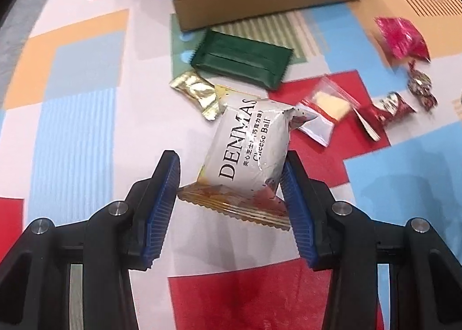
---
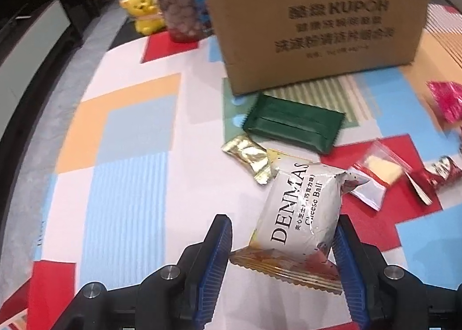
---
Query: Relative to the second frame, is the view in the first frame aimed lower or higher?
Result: Lower.
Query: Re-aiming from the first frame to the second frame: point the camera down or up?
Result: Up.
